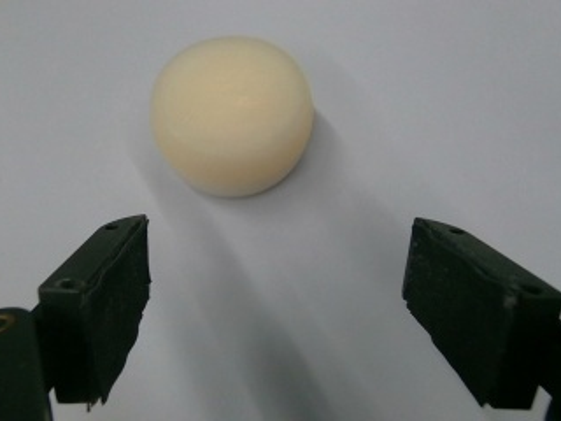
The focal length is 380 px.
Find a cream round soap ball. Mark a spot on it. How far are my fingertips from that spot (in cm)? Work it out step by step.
Where the fingertips would meet: at (269, 232), depth ~ 11.2 cm
Cream round soap ball: at (234, 111), depth ~ 14.1 cm
Forward = object depth - fingertip depth = 14.1 - 11.2 = 2.9 cm
Right of the fingertips ~ -1.1 cm
Down from the fingertips ~ -4.3 cm
Straight-line distance = sqrt(forward**2 + right**2 + down**2) = sqrt(2.9**2 + (-1.1)**2 + (-4.3)**2) = 5.3 cm
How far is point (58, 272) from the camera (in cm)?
7.1
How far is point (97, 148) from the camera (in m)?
0.19
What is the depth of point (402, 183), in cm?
16.8
